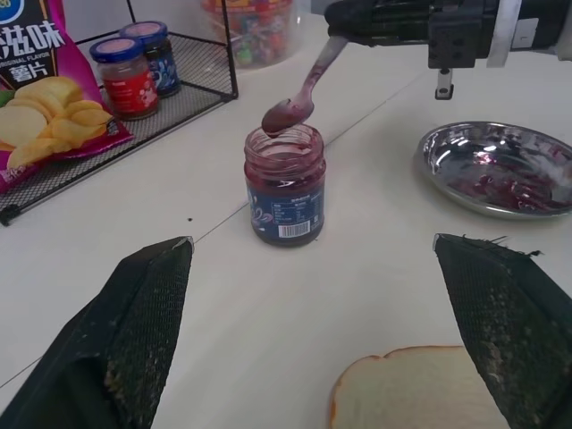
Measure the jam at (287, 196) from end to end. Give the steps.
Real size ≈ 8.4 cm
Endpoints: (281, 132), (293, 245)
Apparent size = √((293 − 281)² + (245 − 132)²) = 114 px
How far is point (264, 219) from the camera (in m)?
0.254
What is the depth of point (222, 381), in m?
0.199
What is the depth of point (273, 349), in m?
0.212
